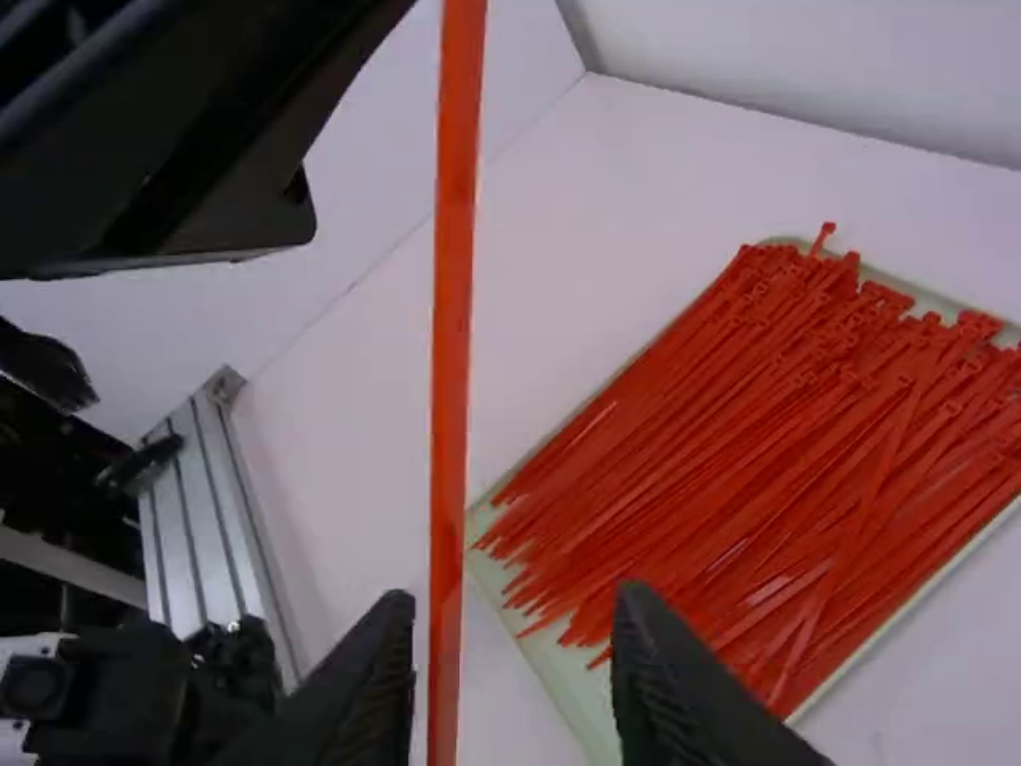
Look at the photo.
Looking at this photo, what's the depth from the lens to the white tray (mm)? ~398 mm
